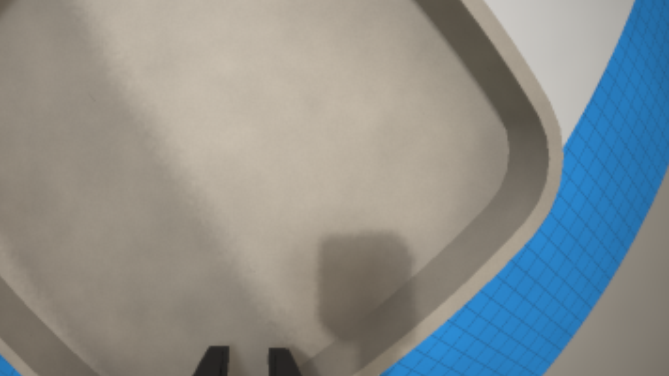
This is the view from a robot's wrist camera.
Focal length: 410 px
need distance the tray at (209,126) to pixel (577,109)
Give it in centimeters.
approximately 16.6 cm
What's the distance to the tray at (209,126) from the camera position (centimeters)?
approximately 13.6 cm
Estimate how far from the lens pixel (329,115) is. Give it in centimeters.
approximately 14.4 cm
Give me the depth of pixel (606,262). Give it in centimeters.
approximately 19.6 cm
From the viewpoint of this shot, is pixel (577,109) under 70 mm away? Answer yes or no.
no
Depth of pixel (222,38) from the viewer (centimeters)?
approximately 13.1 cm
